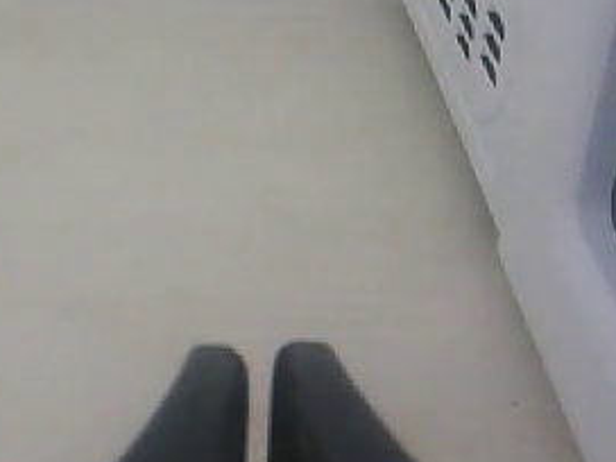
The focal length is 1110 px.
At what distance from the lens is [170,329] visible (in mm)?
410

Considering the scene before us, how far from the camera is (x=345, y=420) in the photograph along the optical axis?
0.098m

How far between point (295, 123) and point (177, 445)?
44.7 cm

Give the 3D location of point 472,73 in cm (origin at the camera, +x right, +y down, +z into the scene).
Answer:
(6.9, -6.6, 46.9)

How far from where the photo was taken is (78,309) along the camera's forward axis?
0.416m

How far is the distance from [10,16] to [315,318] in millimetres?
297

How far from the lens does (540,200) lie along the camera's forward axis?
387 mm

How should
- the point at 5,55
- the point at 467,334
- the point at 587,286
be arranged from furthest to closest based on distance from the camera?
the point at 5,55 > the point at 467,334 > the point at 587,286

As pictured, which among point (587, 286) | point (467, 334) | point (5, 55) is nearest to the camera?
point (587, 286)

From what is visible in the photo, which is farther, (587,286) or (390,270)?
(390,270)

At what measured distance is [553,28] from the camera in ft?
1.206

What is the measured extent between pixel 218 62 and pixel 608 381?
0.315 metres

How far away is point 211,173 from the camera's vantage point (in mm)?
494

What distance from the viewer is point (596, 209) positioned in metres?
0.350

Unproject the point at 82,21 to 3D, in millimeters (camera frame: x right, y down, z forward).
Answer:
(-125, -117, 611)

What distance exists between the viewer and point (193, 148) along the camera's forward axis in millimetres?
511

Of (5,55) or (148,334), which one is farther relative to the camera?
(5,55)

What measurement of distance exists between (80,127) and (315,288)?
0.158 m

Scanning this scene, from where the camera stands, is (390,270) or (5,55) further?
(5,55)

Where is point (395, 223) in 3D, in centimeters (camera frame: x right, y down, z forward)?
(3.7, -0.3, 47.1)

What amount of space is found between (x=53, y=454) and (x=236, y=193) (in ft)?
0.521

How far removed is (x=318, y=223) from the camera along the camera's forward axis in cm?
46.9

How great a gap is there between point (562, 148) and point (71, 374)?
18.4 centimetres
